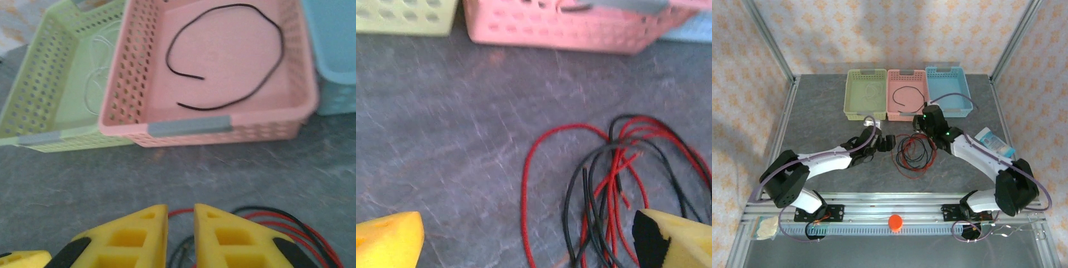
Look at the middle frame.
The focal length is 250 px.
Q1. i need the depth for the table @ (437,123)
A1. 17.7 cm

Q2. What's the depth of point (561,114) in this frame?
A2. 22.2 cm

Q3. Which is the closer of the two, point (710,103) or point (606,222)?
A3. point (606,222)

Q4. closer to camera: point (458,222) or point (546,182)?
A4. point (458,222)

